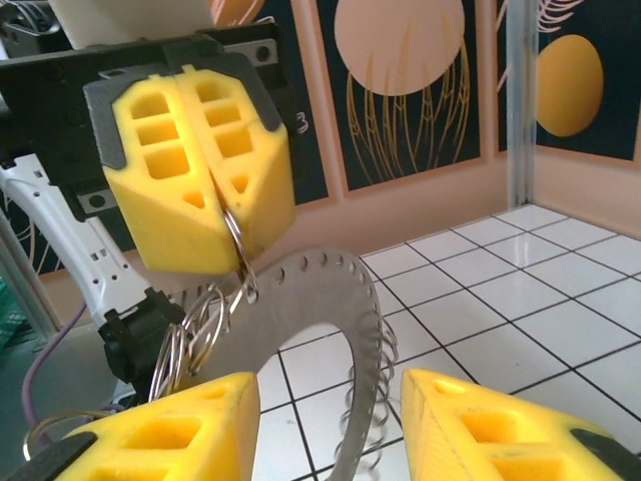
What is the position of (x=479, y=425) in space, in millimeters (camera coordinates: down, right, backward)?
(32, 29, -70)

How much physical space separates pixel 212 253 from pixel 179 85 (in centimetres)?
5.6

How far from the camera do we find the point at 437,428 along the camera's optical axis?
0.214ft

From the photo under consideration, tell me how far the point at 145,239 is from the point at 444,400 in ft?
0.281

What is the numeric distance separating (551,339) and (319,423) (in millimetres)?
297

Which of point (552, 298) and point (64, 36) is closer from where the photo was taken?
point (64, 36)

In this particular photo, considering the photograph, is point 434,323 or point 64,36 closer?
point 64,36

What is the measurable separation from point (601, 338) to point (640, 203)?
13.17 inches

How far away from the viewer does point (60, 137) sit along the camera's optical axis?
136mm

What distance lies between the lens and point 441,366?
0.475 metres

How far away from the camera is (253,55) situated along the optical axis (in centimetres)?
15.9

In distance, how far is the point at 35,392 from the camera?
58.3cm

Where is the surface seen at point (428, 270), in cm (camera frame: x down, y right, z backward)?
(4.4, 18.6, -68.3)

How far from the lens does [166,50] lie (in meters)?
0.130

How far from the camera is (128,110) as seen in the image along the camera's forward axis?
0.366 ft

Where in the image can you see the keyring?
(238,245)

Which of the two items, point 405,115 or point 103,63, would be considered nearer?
point 103,63

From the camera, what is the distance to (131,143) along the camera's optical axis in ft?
0.346
